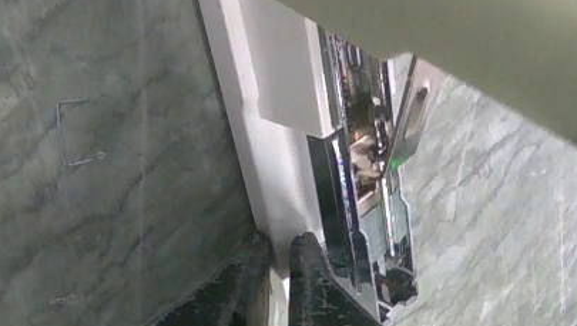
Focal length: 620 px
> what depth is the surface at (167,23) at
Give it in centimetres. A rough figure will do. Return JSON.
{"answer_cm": 12}
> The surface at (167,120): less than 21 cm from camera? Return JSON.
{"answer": true}
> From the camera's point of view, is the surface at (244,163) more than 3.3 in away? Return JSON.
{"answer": true}
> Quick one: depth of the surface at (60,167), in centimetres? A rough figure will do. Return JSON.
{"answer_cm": 12}
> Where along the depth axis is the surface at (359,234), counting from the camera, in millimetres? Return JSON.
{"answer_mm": 141}
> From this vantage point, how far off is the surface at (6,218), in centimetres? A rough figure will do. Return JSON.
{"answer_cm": 11}
